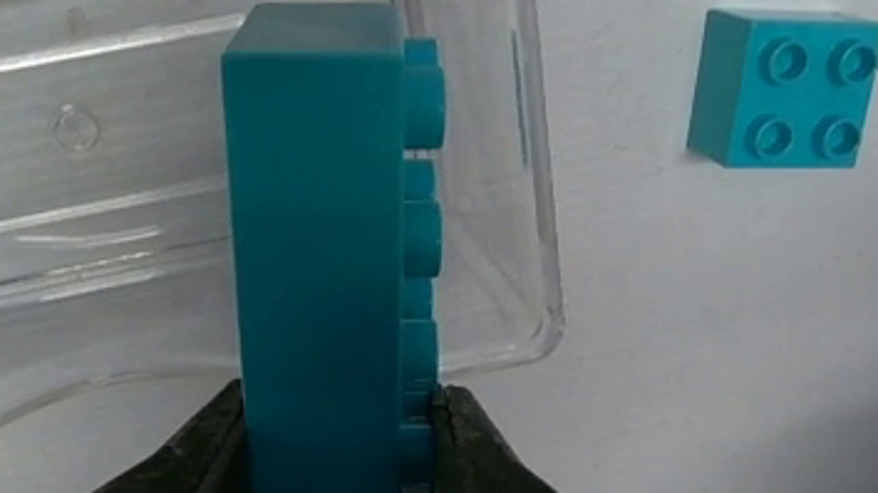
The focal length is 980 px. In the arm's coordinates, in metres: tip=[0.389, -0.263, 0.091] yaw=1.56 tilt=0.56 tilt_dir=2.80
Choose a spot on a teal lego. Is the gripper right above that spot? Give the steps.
Teal lego: at (331, 95)
Spot straight below the gripper: (350, 405)
Gap right in the picture ≈ -0.006 m
Gap up in the picture ≈ 0.051 m
Picture right, in the arm's axes = (cos(yaw), sin(yaw)) = (cos(1.56), sin(1.56)) = (0.011, 1.000)
Picture up, in the arm's axes = (-sin(yaw), cos(yaw)) = (-1.000, 0.011)
Move = gap right · picture right + gap up · picture up = -0.006 · (0.011, 1.000) + 0.051 · (-1.000, 0.011) = (-0.051, -0.005) m
Target = tip + move = (0.389, -0.263) + (-0.051, -0.005) = (0.338, -0.268) m
Length of the move = √((-0.051)² + (-0.005)²) = 0.051 m
Lined up (within 0.02 m)? 0.051 ≥ 0.02, so no
